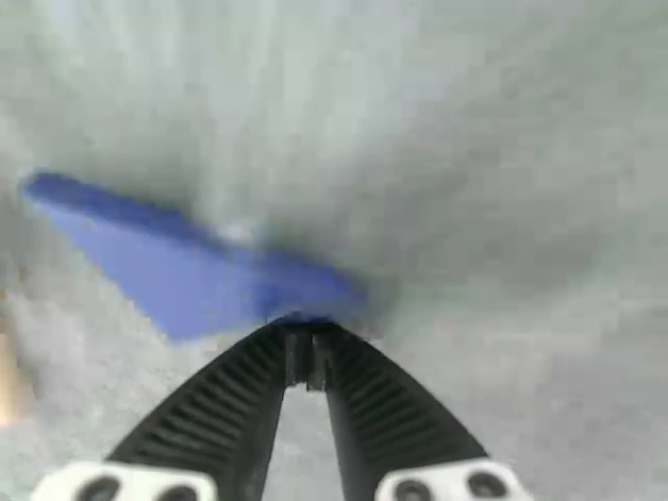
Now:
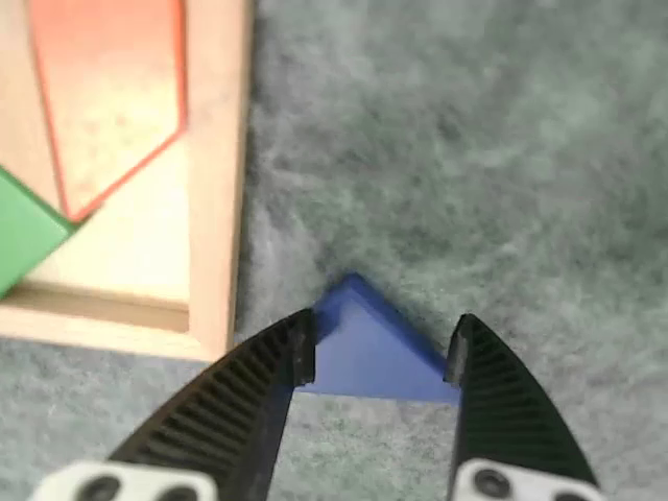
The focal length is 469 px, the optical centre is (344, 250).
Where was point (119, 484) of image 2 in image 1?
on the gripper
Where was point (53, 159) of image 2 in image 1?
out of view
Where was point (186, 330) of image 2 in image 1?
out of view
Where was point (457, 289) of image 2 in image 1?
hidden
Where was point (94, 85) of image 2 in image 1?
out of view
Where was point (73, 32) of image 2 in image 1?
out of view
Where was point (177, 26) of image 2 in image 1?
out of view
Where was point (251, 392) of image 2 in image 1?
on the gripper
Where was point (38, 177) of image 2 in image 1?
out of view
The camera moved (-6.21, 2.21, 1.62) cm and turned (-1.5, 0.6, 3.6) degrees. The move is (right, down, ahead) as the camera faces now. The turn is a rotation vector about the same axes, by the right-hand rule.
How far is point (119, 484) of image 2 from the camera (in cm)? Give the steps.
In image 1: it moves with the camera, so can't triangulate
Estimated depth: about 7.1 cm
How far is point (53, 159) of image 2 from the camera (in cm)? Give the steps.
In image 1: out of view, so can't triangulate
Estimated depth: about 9.3 cm
